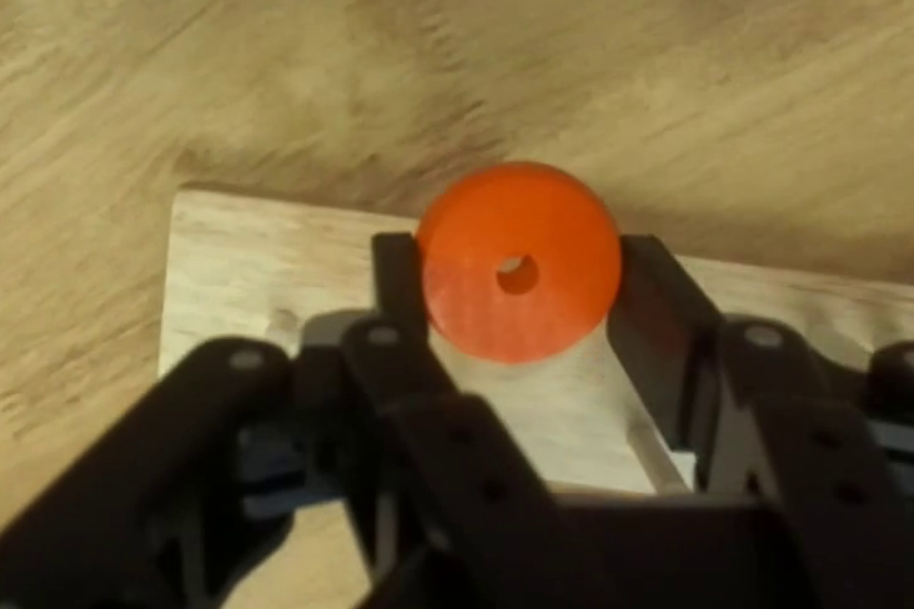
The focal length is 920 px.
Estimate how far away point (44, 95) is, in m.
0.210
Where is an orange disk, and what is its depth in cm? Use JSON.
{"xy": [520, 243], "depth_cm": 15.9}
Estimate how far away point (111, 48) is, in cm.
20.7
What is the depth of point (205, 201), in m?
0.205
